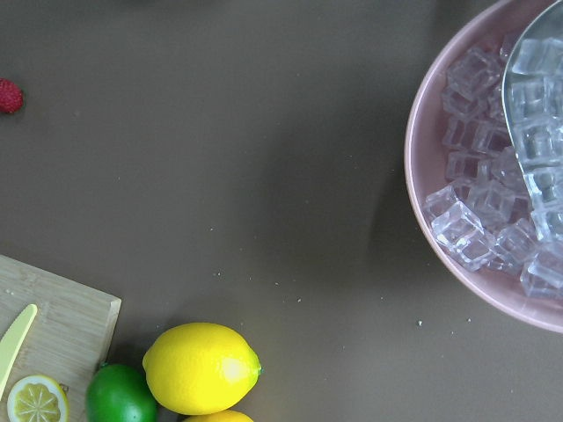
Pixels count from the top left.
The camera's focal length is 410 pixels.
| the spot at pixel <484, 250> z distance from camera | 10.4 inches |
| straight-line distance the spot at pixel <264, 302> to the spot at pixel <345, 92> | 7.5 inches |
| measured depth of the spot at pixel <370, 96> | 13.3 inches |
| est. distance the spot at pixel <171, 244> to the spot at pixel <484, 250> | 9.9 inches |
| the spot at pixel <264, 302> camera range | 13.7 inches |
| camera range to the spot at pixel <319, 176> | 13.5 inches |
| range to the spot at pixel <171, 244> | 14.4 inches |
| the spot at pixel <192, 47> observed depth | 14.4 inches |
